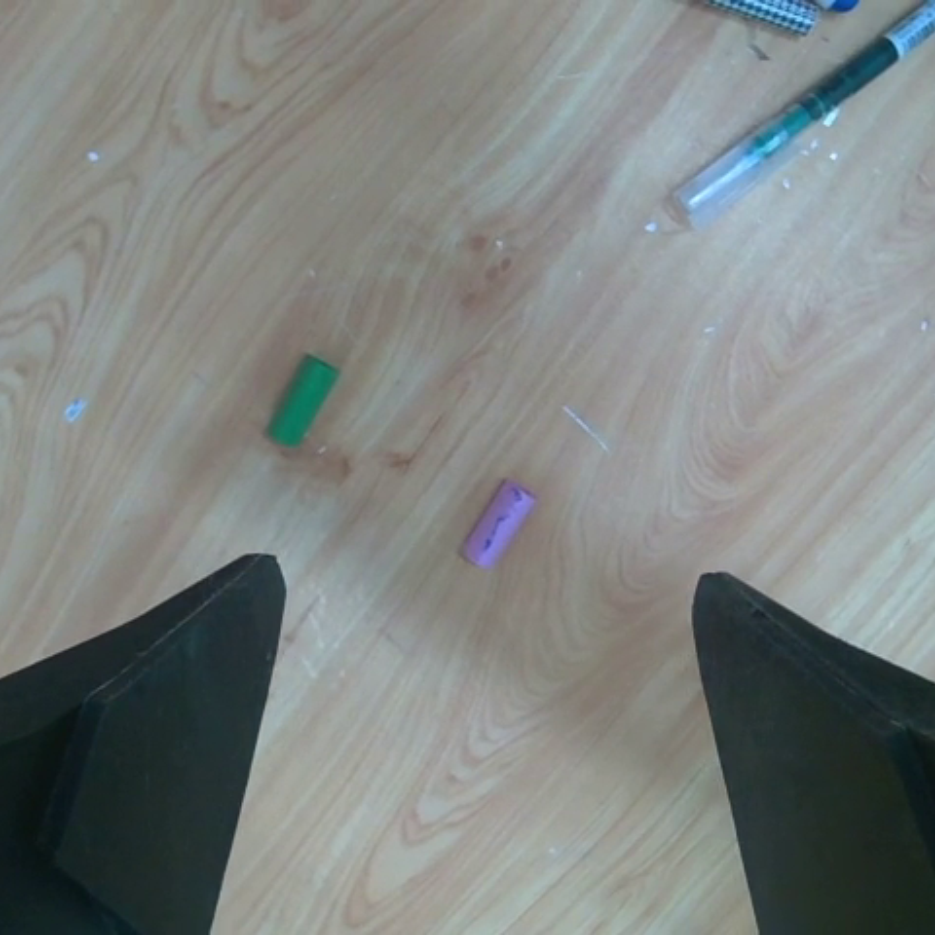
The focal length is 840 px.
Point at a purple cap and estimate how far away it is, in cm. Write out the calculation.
Location: (497, 526)
Edges: (474, 564), (521, 488)
Span in pixels = √((521 − 474)² + (564 − 488)²) = 89 px
Physical span ≈ 3.1 cm
Depth = focal length × physical span ÷ span in pixels = 840 × 3.1 ÷ 89 = 29.3 cm
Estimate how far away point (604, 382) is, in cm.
29.1
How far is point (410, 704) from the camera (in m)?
0.310
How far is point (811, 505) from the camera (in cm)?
30.2
